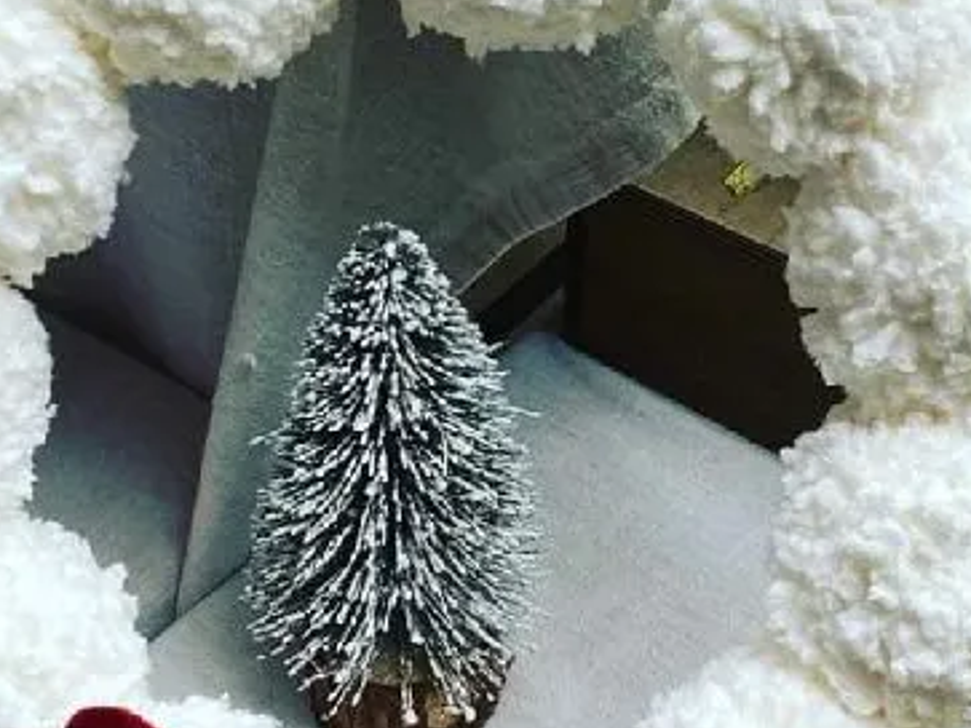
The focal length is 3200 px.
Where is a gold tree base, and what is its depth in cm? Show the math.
Location: (389, 715)
Edge pixels: (314, 715), (493, 713)
Span in pixels = √((493 - 314)² + (715 - 713)²) = 179 px
Physical span ≈ 4.8 cm
Depth = focal length · physical span / span in pixels = 3200 · 4.8 / 179 = 85.8 cm
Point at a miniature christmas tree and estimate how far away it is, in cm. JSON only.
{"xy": [391, 512], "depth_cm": 83.0}
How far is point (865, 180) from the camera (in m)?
0.736
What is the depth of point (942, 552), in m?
0.728
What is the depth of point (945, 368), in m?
0.737
